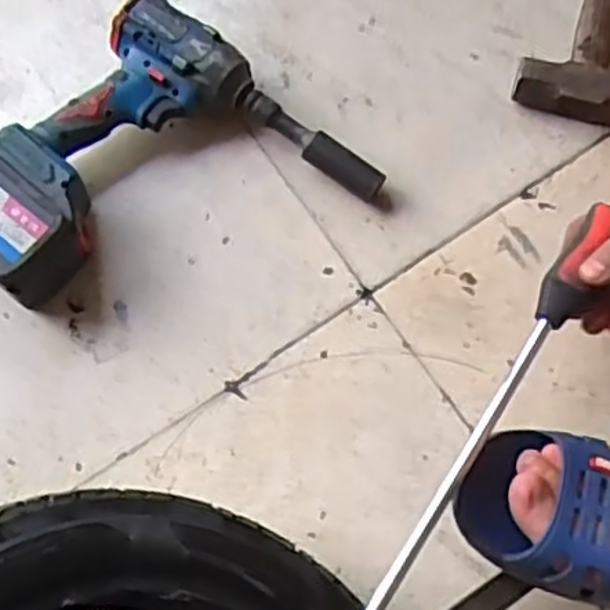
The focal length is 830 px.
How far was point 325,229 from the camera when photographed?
652 millimetres

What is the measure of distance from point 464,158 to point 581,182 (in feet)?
0.32

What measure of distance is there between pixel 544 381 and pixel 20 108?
47.3 centimetres

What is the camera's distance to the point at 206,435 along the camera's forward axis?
0.61m

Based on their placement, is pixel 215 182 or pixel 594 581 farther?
pixel 215 182

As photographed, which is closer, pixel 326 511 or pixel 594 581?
pixel 594 581

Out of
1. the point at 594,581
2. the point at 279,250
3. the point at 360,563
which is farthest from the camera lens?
the point at 279,250

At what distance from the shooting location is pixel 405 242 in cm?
65.2

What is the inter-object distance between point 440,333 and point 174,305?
0.666 ft

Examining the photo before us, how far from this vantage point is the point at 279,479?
0.60 metres

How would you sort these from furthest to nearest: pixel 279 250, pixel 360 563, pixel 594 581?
pixel 279 250 → pixel 360 563 → pixel 594 581

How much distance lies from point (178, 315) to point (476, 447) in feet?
0.80

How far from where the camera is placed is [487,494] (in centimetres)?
52.8

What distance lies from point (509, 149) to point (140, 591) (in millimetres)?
432

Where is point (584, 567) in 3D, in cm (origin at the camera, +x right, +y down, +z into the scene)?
(16.7, 15.6, 51.0)

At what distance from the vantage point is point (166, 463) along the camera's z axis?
60.1 centimetres

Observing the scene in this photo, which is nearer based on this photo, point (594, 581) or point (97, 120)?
point (594, 581)

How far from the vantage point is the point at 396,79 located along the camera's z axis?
26.97 inches

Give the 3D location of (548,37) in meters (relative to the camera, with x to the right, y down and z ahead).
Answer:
(0.207, -0.227, 0.691)

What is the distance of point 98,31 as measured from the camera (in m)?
0.69

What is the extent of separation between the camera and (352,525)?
59.2 centimetres

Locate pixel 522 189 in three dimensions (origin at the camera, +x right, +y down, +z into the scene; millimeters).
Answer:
(175, -93, 663)

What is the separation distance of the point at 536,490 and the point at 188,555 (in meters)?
0.21
